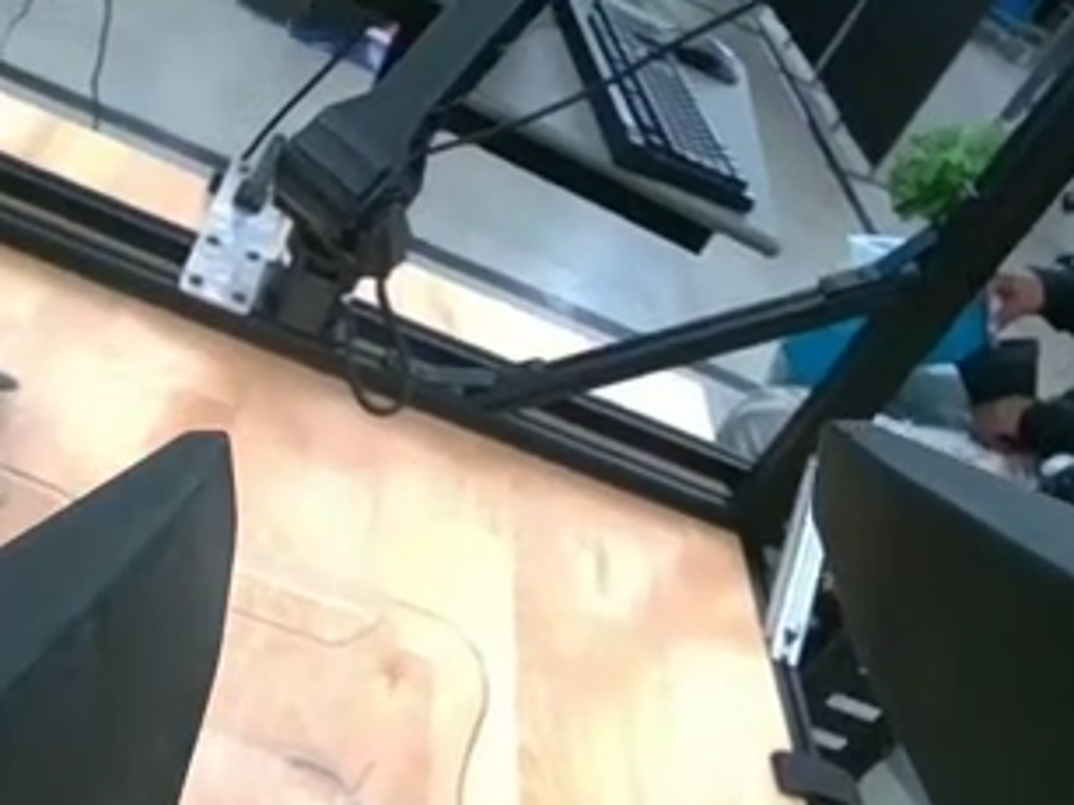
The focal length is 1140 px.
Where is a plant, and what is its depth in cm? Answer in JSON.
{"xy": [946, 152], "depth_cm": 156.4}
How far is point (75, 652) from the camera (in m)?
0.071
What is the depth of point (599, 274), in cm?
299.7
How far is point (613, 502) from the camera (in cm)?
79.3
